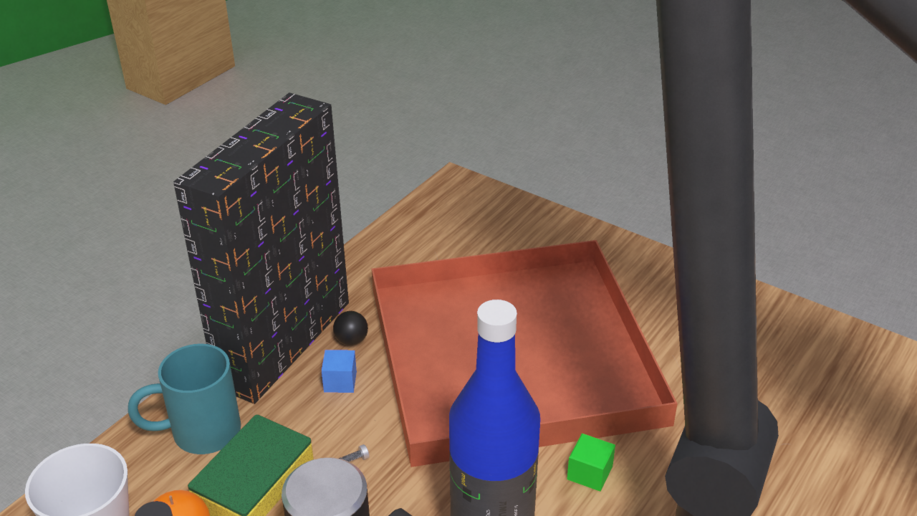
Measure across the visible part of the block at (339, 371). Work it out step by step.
Physical size ≈ 4.5 cm
Edges: (339, 350), (339, 392)
Size in pixels = 392 - 350 = 42 px
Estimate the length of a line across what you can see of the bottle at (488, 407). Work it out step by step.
Physical size ≈ 7.0 cm
Edges: (451, 407), (537, 407)
Size in pixels = 537 - 451 = 86 px
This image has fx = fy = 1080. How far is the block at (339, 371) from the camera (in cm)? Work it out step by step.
Distance from the camera = focal length × physical size / size in pixels = 1080 × 4.5 / 42 = 115.7 cm
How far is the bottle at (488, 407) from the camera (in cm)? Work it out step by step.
Distance from the camera = focal length × physical size / size in pixels = 1080 × 7.0 / 86 = 87.9 cm
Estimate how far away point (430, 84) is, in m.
3.488
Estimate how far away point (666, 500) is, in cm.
106.0
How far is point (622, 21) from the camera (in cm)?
383.9
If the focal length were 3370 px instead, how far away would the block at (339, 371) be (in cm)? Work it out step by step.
Distance from the camera = focal length × physical size / size in pixels = 3370 × 4.5 / 42 = 361.1 cm
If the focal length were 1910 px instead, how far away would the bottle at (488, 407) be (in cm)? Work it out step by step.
Distance from the camera = focal length × physical size / size in pixels = 1910 × 7.0 / 86 = 155.5 cm
